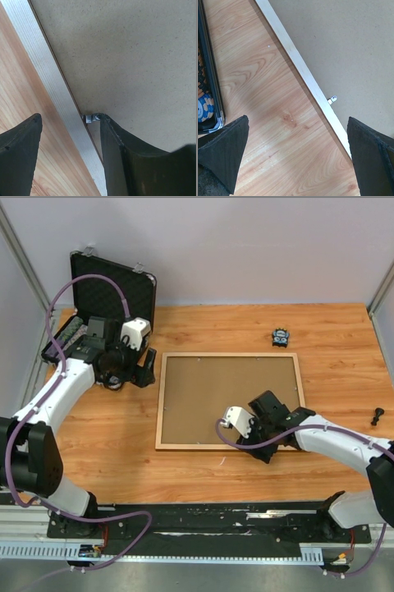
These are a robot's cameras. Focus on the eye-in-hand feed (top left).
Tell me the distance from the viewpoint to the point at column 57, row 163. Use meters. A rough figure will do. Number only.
0.18

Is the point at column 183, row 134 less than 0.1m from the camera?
no

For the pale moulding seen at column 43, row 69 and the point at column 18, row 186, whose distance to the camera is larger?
pale moulding seen at column 43, row 69

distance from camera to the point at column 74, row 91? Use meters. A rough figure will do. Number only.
0.14

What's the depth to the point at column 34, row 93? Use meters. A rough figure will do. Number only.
0.14

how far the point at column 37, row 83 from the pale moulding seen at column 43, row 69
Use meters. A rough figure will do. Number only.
0.02

